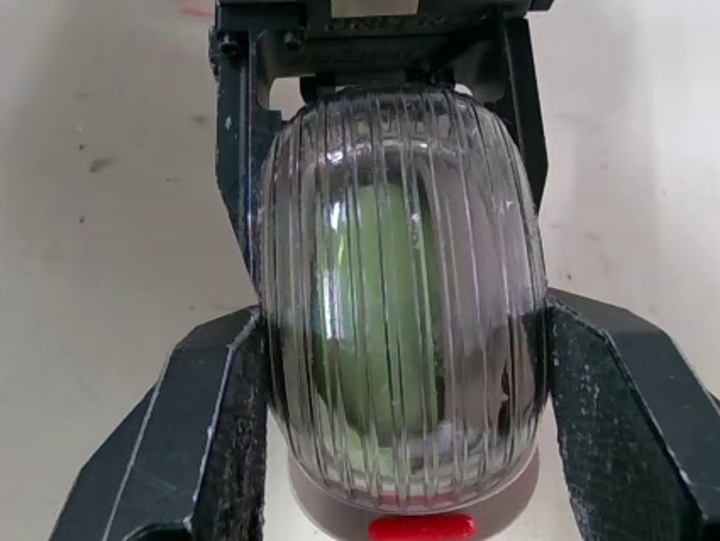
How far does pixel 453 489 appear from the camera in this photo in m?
0.09

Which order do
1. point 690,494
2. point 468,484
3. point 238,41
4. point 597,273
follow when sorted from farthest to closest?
point 597,273 → point 238,41 → point 468,484 → point 690,494

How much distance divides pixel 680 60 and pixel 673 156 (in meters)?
0.04

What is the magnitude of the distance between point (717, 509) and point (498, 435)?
37 millimetres

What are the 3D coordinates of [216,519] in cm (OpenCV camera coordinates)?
(-1.4, 2.5, 6.5)

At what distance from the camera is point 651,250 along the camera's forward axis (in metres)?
0.21

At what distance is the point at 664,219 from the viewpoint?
21.5 cm

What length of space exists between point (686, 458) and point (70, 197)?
0.20 metres

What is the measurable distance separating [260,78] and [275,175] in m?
0.04

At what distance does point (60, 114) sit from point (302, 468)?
0.18 metres

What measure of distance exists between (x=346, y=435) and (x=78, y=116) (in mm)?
183

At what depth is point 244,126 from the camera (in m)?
0.14

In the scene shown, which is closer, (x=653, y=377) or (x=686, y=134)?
(x=653, y=377)

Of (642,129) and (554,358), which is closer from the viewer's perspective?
(554,358)

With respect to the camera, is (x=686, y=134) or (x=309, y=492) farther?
(x=686, y=134)

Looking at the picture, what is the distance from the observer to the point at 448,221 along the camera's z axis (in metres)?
0.10

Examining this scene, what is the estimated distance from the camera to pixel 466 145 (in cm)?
10.5

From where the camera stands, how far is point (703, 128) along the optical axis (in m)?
0.23

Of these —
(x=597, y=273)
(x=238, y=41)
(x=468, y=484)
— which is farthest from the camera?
(x=597, y=273)

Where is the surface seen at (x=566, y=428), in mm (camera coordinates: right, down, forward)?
(28, 22, 92)

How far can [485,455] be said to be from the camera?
3.69 inches

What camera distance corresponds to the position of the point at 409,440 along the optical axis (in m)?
0.09

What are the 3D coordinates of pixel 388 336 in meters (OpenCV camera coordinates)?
(0.004, 0.009, 0.090)
